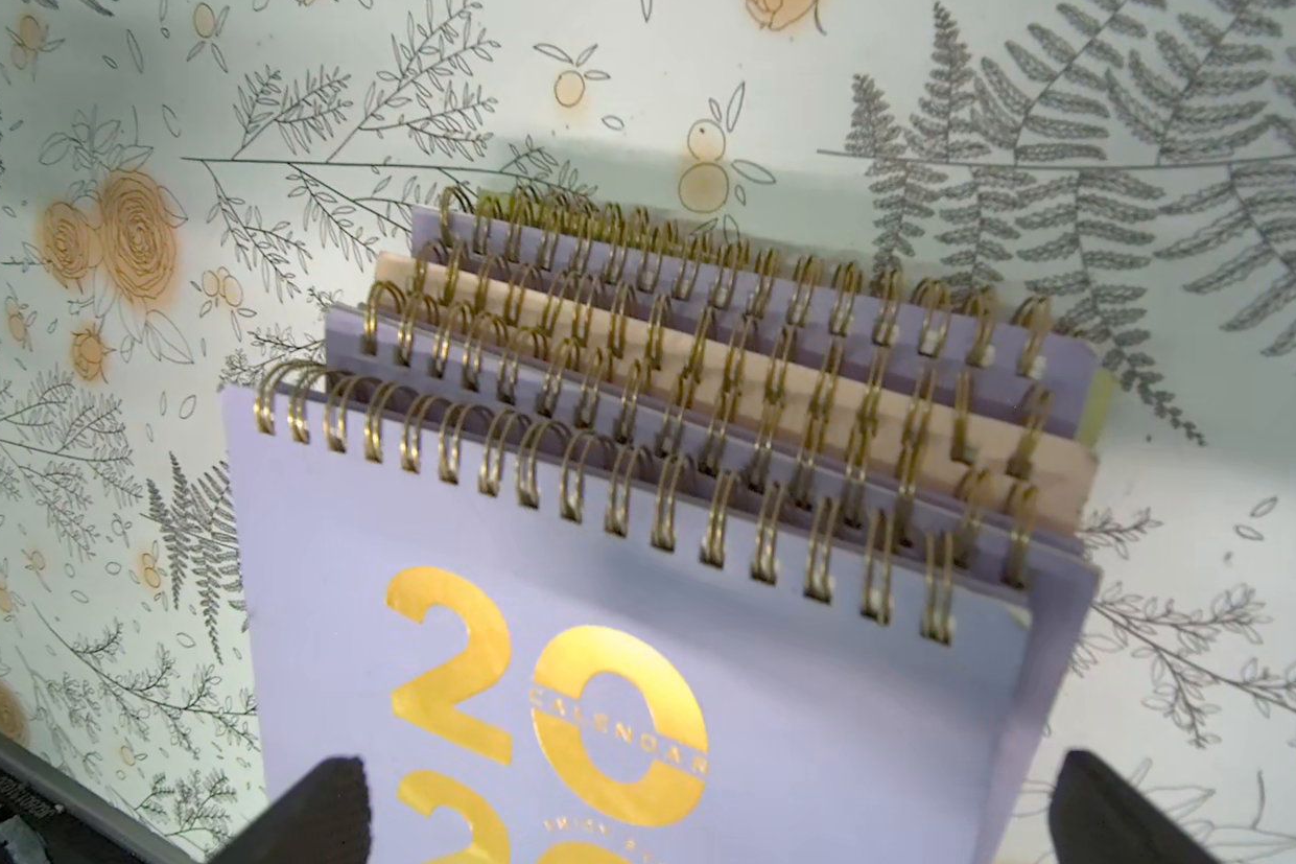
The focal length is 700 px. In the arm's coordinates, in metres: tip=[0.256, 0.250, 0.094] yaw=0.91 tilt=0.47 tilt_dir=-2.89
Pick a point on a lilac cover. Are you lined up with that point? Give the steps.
Lilac cover: at (824, 851)
Going straight down, the gripper lands at: (745, 712)
Gap right in the image ≈ 0.013 m
Gap up in the image ≈ -0.020 m
Image right, in the arm's axes = (cos(yaw), sin(yaw)) = (cos(0.91), sin(0.91)) = (0.614, 0.790)
Image up, in the arm's axes = (-sin(yaw), cos(yaw)) = (-0.790, 0.614)
Move = gap right × image right + gap up × image up = 0.013 × (0.614, 0.790) + (-0.020) × (-0.790, 0.614) = (0.024, -0.002) m
New position = tip + move = (0.256, 0.250) + (0.024, -0.002) = (0.280, 0.248) m
Length of the move = √(0.024² + (-0.002)²) = 0.024 m
Lined up (within 0.02 m)? 0.024 ≥ 0.02, so no
